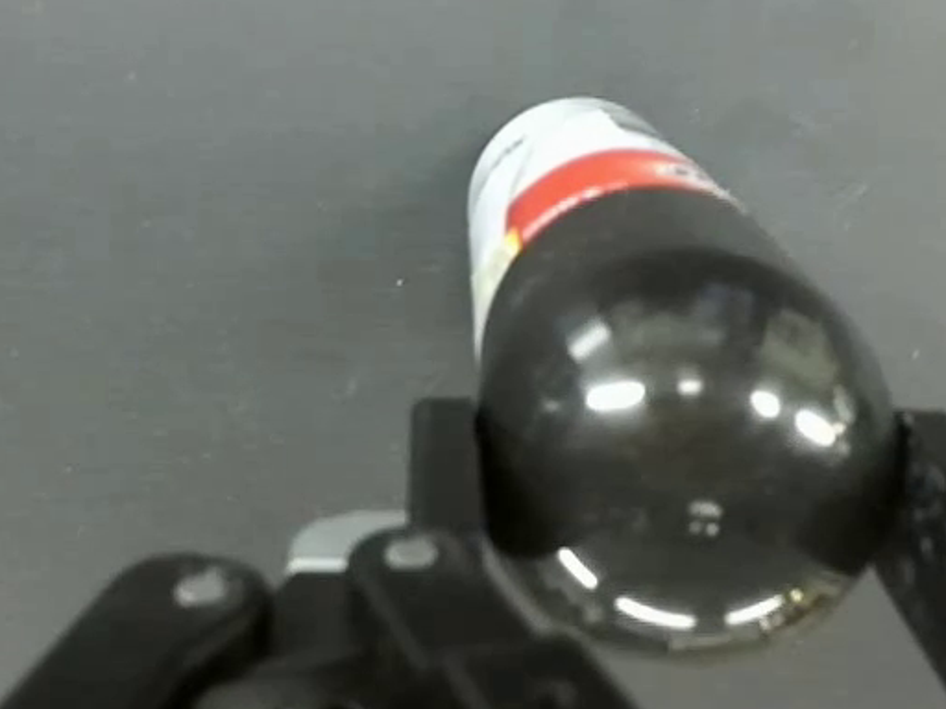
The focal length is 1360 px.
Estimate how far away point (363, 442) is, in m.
0.354
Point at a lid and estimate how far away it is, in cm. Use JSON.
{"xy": [688, 414], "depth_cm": 15.0}
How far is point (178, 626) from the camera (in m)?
0.110
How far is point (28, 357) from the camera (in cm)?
34.9
